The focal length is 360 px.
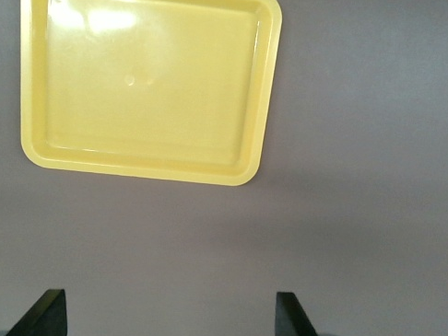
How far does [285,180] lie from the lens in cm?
55.1

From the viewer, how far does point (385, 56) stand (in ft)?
1.724

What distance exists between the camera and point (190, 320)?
58.9 centimetres

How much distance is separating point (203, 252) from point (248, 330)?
16.6cm

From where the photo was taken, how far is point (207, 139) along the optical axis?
0.525 m

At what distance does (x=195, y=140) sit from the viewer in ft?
1.715

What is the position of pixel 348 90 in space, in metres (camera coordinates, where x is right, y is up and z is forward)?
(0.180, 0.112, 0.531)

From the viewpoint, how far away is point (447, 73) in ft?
1.776

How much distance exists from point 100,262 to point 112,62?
1.000 feet

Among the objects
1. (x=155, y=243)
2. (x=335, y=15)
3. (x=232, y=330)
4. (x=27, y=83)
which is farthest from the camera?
(x=232, y=330)

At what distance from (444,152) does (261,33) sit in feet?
1.108

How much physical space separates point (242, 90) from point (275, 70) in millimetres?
54

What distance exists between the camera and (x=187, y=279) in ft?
1.872

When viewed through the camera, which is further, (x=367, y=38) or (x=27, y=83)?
(x=367, y=38)

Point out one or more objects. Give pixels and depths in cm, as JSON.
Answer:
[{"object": "yellow tray", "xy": [145, 77], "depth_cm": 49.4}]

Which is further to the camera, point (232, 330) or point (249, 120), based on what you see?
point (232, 330)

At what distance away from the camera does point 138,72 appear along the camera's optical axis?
19.34 inches

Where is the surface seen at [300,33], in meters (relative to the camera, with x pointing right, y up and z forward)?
(0.106, 0.187, 0.504)
